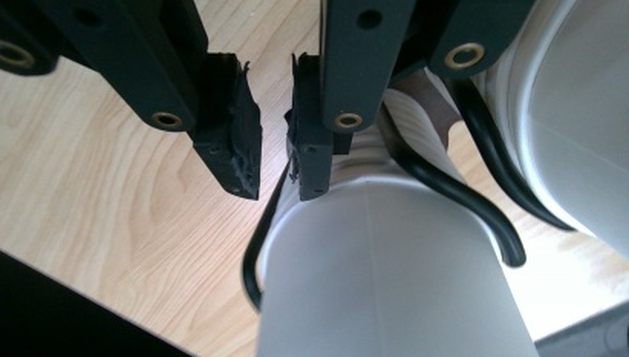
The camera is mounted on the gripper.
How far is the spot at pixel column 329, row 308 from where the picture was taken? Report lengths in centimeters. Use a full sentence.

The z-distance from the camera to the spot at pixel column 329, row 308 is 8.0 centimeters.

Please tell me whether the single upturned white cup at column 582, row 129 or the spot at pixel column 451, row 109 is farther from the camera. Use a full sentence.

Given the single upturned white cup at column 582, row 129 and the spot at pixel column 451, row 109, the farther one from the lens is the spot at pixel column 451, row 109.

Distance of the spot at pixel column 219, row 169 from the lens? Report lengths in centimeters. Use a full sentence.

The photo places the spot at pixel column 219, row 169 at a depth of 8.5 centimeters.

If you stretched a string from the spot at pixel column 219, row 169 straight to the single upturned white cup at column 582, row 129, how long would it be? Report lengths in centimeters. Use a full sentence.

The single upturned white cup at column 582, row 129 lies at a distance from the spot at pixel column 219, row 169 of about 7.9 centimeters.

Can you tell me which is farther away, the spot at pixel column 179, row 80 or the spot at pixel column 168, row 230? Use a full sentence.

Ranking the spot at pixel column 179, row 80 and the spot at pixel column 168, row 230 by depth, the farther comes out as the spot at pixel column 168, row 230.

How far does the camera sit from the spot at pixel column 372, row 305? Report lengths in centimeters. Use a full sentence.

The distance between the lens and the spot at pixel column 372, row 305 is 7.7 centimeters.

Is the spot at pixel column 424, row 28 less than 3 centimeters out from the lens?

no

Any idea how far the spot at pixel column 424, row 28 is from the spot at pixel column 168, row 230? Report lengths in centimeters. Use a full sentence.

As the crow flies, the spot at pixel column 424, row 28 to the spot at pixel column 168, row 230 is 28.7 centimeters.

